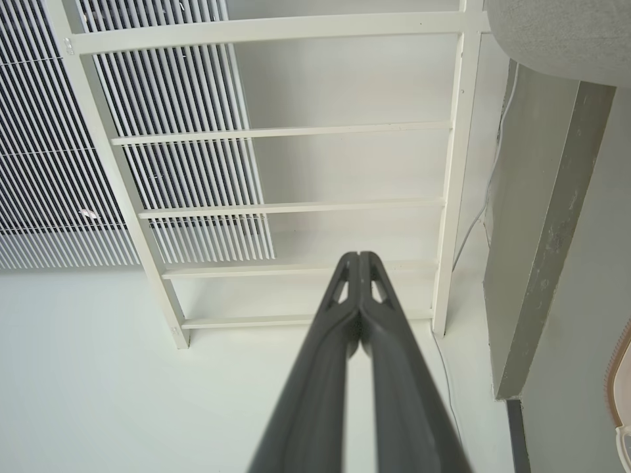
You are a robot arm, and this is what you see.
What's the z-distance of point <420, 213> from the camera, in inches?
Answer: It's roughly 42 in from the lens.
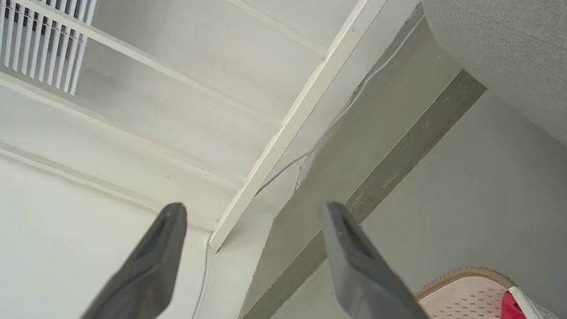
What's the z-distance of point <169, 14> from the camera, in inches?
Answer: It's roughly 36 in from the lens.
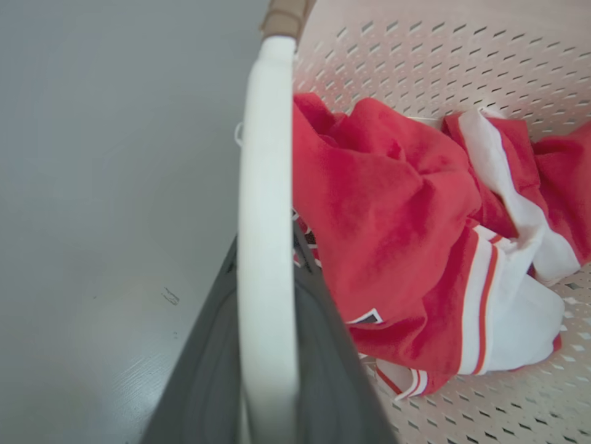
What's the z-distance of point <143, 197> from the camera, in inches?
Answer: It's roughly 10 in from the lens.
